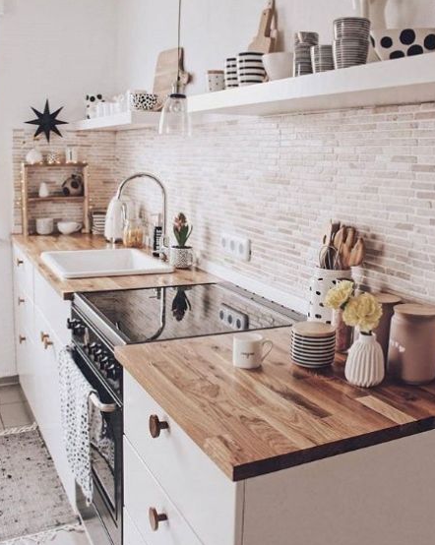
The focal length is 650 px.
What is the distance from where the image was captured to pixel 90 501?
2.30 m

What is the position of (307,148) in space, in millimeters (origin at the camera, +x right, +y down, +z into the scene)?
(313, -433, 2247)

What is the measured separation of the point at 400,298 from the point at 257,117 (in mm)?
1098

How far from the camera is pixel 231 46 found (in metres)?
2.72

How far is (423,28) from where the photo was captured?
5.22 ft

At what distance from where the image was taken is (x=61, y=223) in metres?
4.15

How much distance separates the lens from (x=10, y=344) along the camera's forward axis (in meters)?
4.14

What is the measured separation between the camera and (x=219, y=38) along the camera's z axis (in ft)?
9.22

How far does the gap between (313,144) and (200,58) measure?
1.06m

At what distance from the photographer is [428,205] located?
172 centimetres

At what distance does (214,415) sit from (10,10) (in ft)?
11.0

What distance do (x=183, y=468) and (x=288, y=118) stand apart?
1.39 meters

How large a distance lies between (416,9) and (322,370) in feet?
3.23

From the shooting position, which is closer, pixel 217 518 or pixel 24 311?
pixel 217 518

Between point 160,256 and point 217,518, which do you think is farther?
point 160,256

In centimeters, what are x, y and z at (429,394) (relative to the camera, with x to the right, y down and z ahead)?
(51, 30, 156)

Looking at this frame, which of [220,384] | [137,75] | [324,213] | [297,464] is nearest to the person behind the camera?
[297,464]

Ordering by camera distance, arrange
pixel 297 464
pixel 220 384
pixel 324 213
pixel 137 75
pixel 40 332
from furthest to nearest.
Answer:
1. pixel 137 75
2. pixel 40 332
3. pixel 324 213
4. pixel 220 384
5. pixel 297 464

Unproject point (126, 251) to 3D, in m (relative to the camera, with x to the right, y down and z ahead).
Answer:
(-0.50, -0.12, 3.57)

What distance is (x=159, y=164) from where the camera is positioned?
3601mm

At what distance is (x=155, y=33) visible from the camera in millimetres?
3558

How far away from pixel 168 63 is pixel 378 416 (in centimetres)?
245

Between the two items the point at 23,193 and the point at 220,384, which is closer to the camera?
the point at 220,384
